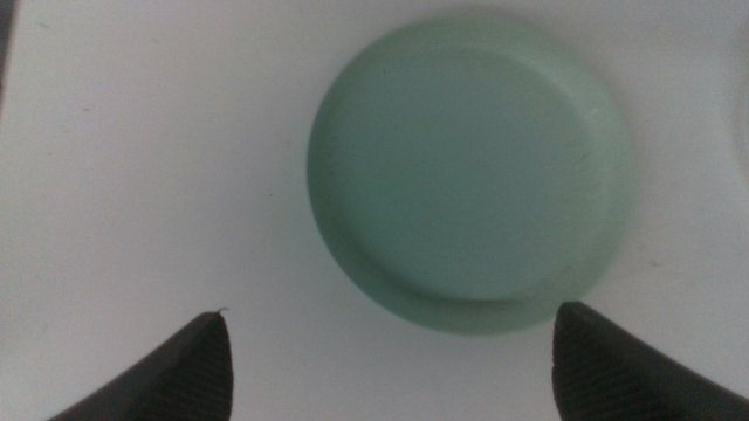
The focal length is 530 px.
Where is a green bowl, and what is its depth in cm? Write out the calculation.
Position in the image: (469, 164)
Opposite edges: (354, 58), (586, 291)
Apparent size = sqrt((586 - 354)^2 + (291 - 58)^2) = 329 px
True size ≈ 19.8 cm
Depth = focal length * true size / apparent size = 530 * 19.8 / 329 = 31.9 cm
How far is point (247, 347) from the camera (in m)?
0.302
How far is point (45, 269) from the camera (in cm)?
30.1
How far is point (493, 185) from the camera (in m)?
0.326
